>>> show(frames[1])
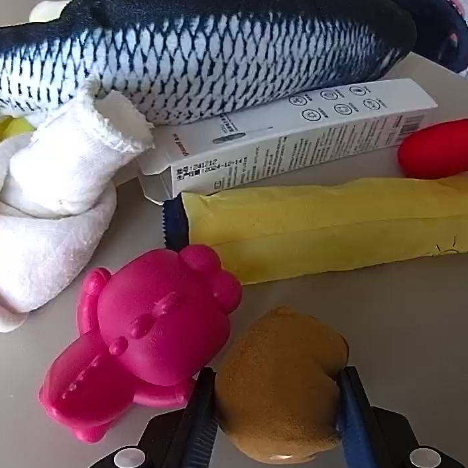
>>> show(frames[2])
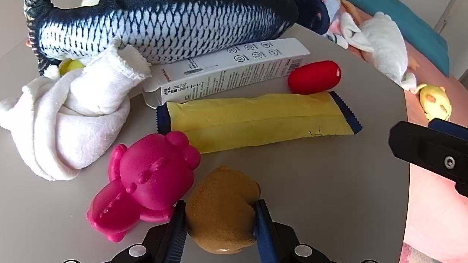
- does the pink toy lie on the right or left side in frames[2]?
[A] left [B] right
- A
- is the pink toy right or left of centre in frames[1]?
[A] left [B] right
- A
